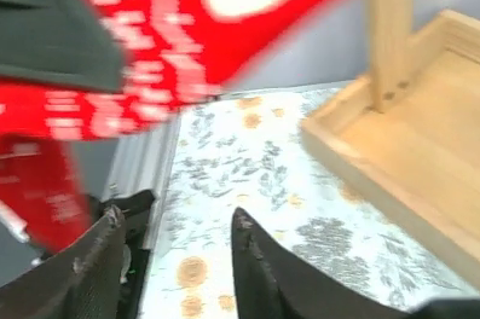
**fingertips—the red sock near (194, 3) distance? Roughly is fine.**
6 cm

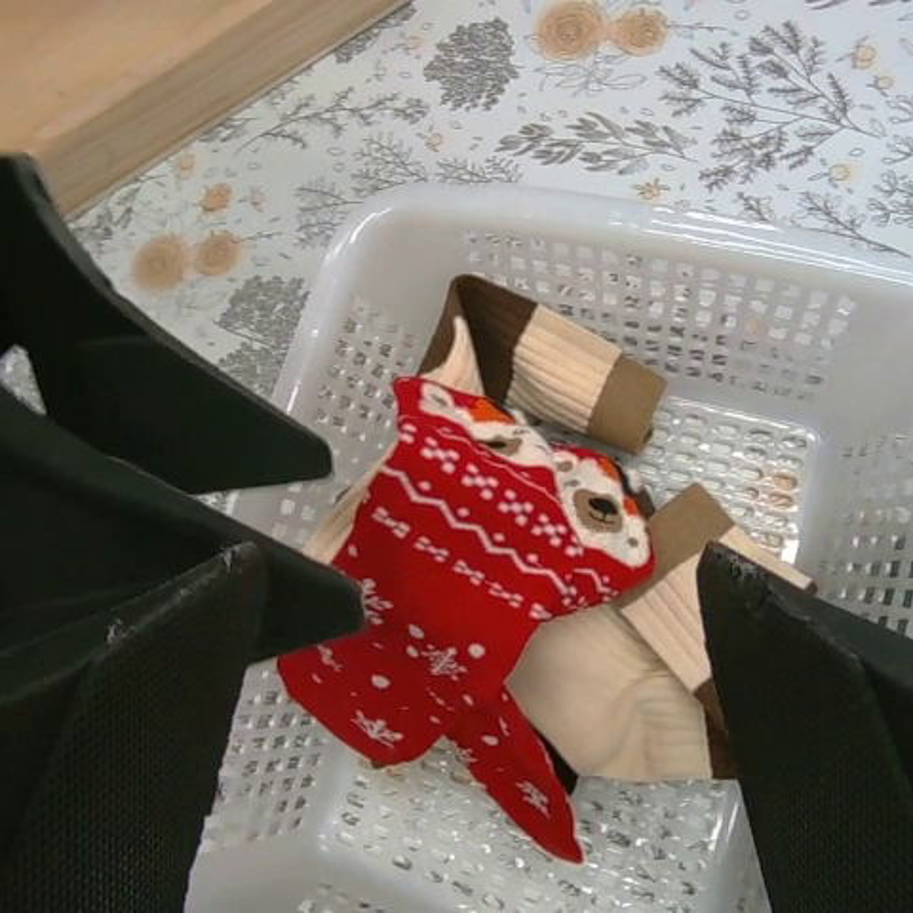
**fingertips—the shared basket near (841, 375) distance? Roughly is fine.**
23 cm

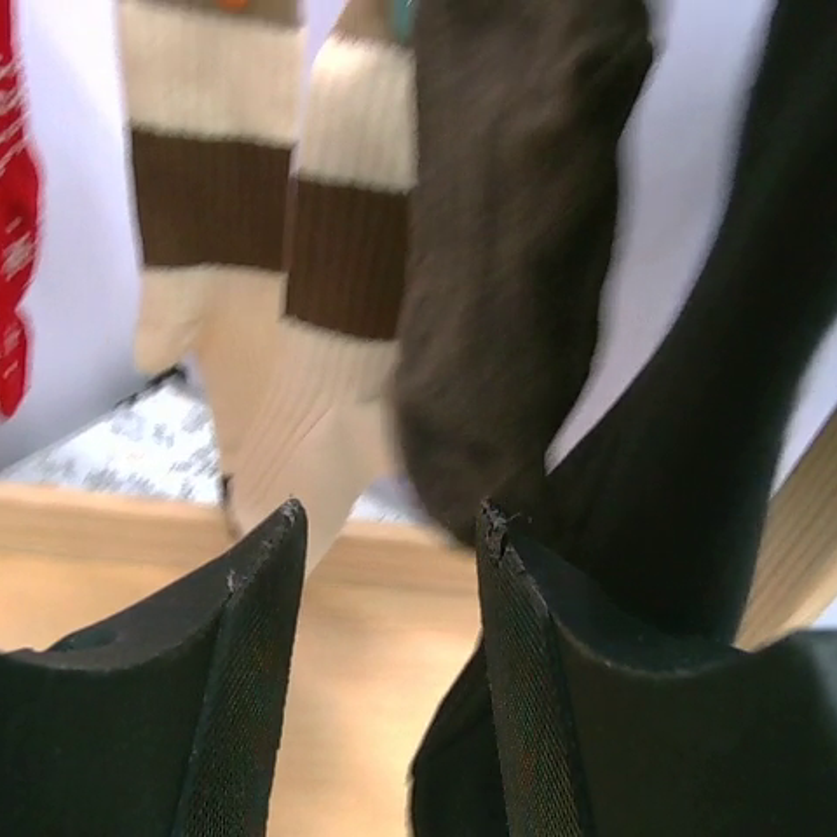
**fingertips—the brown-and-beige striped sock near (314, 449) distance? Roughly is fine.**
18 cm

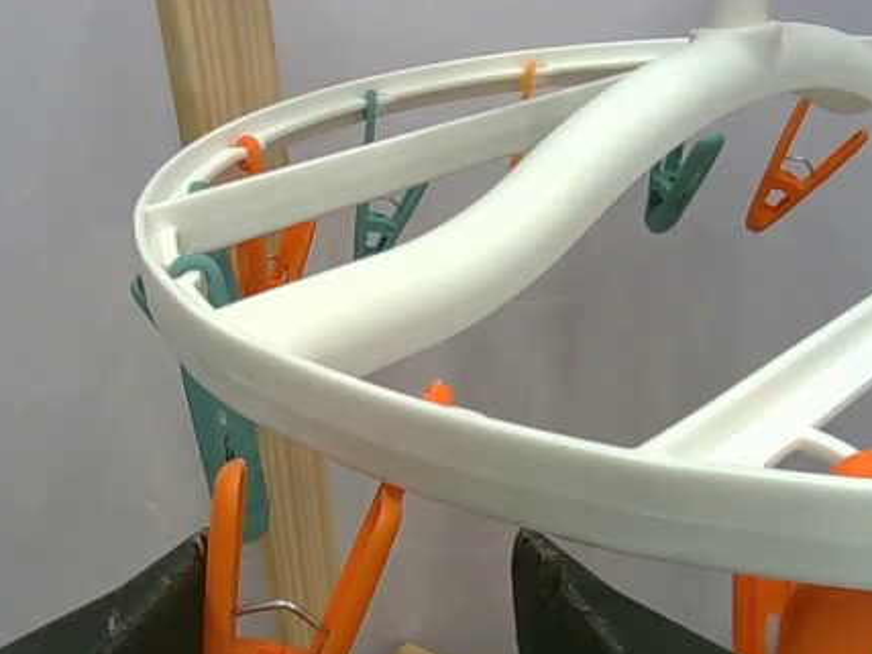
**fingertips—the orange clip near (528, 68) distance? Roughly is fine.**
28 cm

